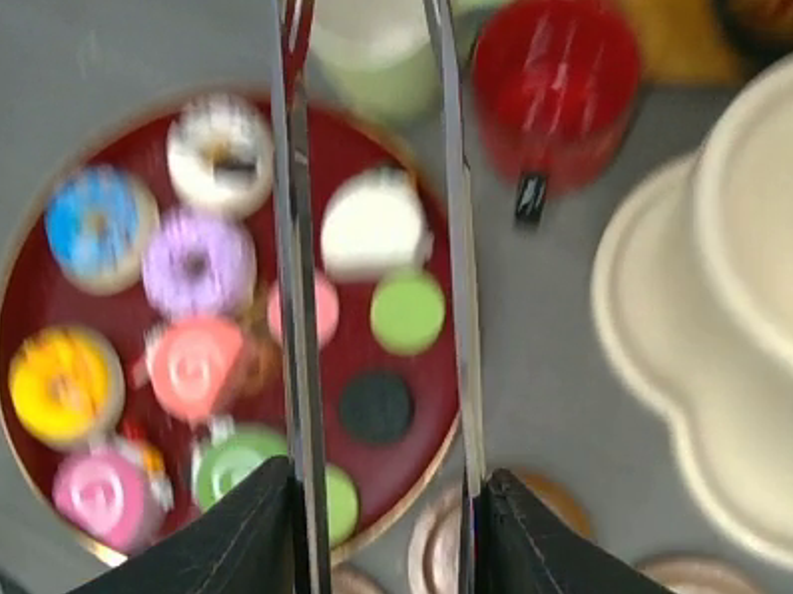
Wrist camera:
the red tray depth (from camera)	50.0 centimetres
width of the yellow donut in scene	6.7 centimetres
real distance the red tray near (36, 297) to the yellow donut near (64, 375)	6.9 centimetres
